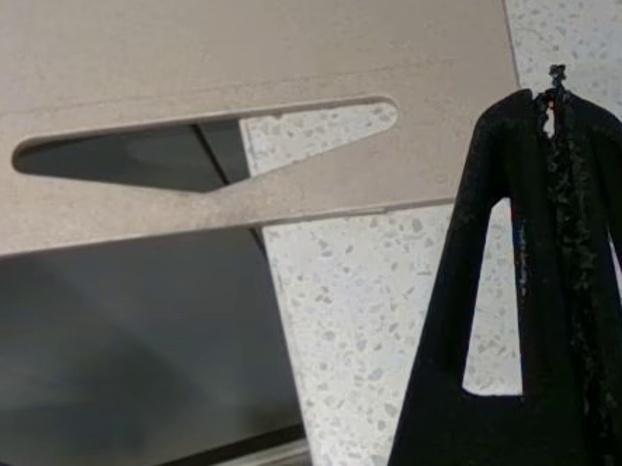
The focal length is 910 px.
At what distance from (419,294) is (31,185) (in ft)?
0.498

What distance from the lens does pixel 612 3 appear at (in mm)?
356

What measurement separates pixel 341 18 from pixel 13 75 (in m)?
0.133

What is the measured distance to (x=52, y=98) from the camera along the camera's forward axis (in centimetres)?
37.5

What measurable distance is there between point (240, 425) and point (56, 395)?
0.271m

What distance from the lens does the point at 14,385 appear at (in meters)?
0.710

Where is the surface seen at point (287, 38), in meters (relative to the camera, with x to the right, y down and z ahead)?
(-0.009, -0.078, 0.366)

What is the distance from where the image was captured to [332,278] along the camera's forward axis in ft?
1.083

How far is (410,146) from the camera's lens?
0.339 meters

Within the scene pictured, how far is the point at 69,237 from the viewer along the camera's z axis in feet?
1.146

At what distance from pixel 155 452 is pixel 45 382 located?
30.4 cm

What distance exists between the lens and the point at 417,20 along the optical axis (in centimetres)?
35.9

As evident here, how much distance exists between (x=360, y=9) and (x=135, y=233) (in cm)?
12.4

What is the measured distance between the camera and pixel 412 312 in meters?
0.320

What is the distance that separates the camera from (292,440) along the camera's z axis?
1.163 meters

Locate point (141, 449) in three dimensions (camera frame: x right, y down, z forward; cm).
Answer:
(-16.6, 21.7, 97.4)

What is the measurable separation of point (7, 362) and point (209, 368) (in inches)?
6.63

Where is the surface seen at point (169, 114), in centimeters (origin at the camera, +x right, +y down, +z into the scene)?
(-5.4, -4.7, 36.3)
